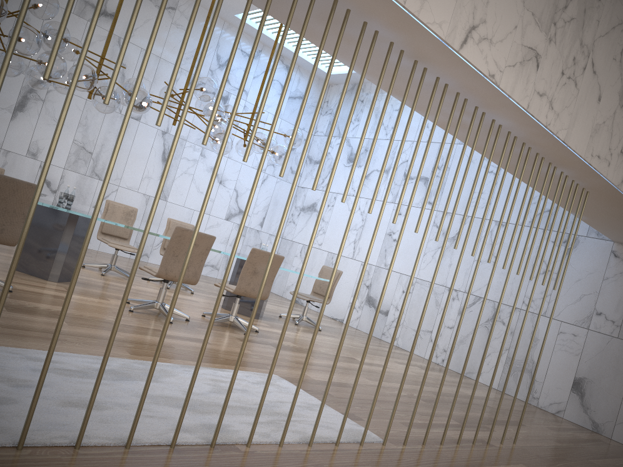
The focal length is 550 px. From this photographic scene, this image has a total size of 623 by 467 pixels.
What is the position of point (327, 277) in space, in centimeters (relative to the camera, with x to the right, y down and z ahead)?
(24, 68, 849)

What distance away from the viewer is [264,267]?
6.50m

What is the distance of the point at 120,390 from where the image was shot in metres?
3.27

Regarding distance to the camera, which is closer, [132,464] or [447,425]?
[132,464]

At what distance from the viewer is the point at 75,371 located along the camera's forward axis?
132 inches

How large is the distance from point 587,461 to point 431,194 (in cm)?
552

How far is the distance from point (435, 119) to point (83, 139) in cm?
774

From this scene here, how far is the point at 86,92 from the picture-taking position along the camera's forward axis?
31.3 ft

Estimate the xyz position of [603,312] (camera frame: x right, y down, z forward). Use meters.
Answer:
(3.92, 1.07, 7.45)

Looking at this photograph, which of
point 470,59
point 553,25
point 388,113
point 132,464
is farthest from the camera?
point 388,113

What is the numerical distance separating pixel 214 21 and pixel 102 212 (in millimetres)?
5105

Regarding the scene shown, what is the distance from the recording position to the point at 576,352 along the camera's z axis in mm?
7572

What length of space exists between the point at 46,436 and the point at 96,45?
8573mm

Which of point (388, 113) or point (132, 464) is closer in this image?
point (132, 464)

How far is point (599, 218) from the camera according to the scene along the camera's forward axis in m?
6.43

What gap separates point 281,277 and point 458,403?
6.72 meters

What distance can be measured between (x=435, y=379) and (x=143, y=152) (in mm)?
6615

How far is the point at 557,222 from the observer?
8210 mm

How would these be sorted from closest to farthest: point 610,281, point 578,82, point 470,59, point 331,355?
point 470,59 < point 578,82 < point 331,355 < point 610,281

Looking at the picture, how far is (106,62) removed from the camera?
966 cm

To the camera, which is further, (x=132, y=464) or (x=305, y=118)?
(x=305, y=118)

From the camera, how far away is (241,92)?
105 inches

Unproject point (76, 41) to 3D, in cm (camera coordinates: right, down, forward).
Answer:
(-276, -225, 650)
